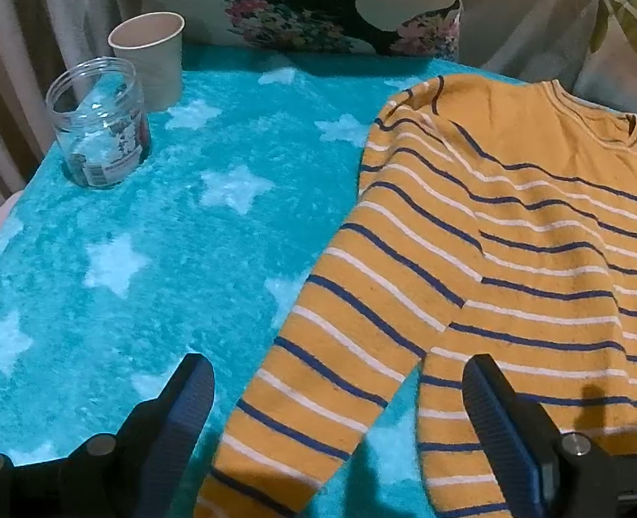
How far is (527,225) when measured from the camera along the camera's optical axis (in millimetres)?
297

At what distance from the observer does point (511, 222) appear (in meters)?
0.299

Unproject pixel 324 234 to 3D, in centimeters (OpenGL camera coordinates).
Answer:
(0.4, 1.8, -30.0)

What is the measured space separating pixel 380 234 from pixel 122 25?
12.58 inches

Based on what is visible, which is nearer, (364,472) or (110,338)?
(364,472)

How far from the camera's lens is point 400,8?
340 millimetres

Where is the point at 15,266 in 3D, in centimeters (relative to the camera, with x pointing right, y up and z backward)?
(-25.2, -0.8, -27.8)

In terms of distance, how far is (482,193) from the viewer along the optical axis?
1.024 ft

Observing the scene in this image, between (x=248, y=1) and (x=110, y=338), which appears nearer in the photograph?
(x=110, y=338)

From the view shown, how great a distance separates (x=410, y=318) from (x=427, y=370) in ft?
0.113

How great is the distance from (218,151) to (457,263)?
21.6 cm

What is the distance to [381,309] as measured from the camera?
0.239m

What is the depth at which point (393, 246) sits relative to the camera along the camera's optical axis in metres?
0.252

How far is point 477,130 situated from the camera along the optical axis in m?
0.349

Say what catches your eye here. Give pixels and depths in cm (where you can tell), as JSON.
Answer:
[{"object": "paper cup", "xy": [148, 57], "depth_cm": 31.7}, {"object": "clear glass jar", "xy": [98, 132]}, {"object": "turquoise blanket", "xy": [128, 229], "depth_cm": 29.9}]

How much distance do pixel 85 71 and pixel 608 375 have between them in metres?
0.461

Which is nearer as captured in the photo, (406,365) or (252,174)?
(406,365)

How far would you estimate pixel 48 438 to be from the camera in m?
0.213
